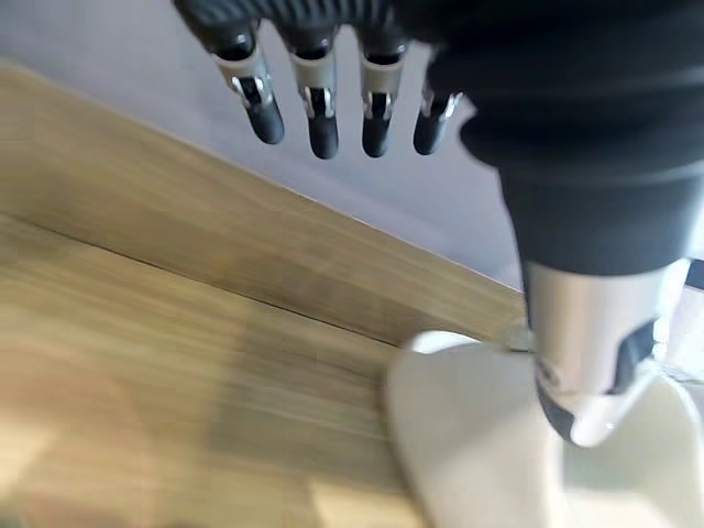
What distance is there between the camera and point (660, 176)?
0.05 meters

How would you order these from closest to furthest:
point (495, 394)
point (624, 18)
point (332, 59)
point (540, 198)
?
1. point (624, 18)
2. point (540, 198)
3. point (332, 59)
4. point (495, 394)

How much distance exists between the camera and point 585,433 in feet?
0.31

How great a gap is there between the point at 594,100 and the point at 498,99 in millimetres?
14

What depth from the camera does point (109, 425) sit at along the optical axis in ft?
0.45

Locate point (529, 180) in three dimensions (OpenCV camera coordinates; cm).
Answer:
(3.0, -1.8, 6.0)

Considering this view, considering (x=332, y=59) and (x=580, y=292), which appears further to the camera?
(x=332, y=59)

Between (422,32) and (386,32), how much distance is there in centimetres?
4.0

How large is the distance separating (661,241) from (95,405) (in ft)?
0.62

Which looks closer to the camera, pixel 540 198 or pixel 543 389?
pixel 540 198

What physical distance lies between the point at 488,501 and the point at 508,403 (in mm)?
47

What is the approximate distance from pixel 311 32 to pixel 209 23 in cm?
3.0

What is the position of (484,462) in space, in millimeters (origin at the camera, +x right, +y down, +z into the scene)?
(63, 89, 170)

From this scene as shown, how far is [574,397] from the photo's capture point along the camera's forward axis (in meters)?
0.09

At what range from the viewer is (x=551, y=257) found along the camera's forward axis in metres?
0.07

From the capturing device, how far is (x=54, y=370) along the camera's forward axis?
14.3 cm

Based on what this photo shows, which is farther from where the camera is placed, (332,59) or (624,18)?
(332,59)

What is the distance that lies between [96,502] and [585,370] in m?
0.16

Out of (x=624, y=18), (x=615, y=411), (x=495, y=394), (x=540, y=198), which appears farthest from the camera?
(x=495, y=394)

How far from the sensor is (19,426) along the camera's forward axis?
12.2 centimetres

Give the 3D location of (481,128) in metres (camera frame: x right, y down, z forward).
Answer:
(0.022, -0.028, 0.062)

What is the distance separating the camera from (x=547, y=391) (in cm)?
9.0

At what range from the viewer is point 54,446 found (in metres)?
0.12
